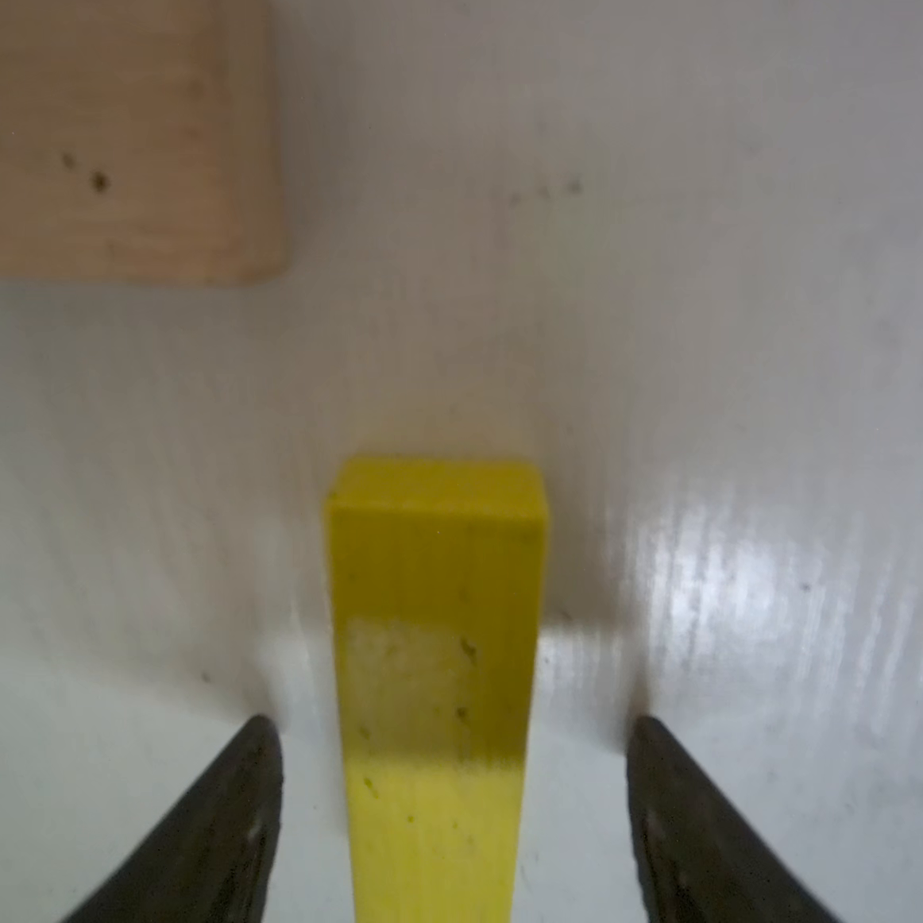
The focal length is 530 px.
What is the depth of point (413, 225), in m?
0.063
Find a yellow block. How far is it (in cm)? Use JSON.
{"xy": [434, 527], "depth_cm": 6.4}
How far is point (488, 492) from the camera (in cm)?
6.7
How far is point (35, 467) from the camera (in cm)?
7.9
